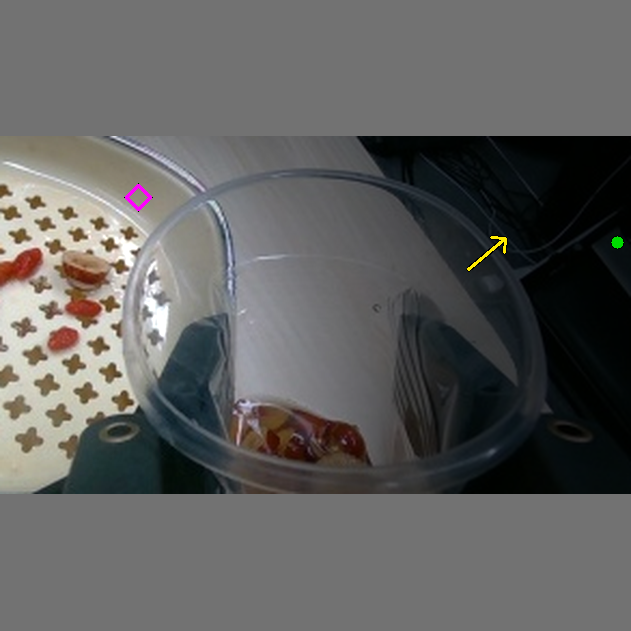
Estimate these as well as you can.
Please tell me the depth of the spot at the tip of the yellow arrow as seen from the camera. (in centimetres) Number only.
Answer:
206.3
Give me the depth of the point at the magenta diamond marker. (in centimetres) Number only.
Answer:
19.5
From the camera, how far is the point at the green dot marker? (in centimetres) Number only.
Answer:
113.9
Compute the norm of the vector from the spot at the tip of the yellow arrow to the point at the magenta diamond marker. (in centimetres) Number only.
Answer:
207.9
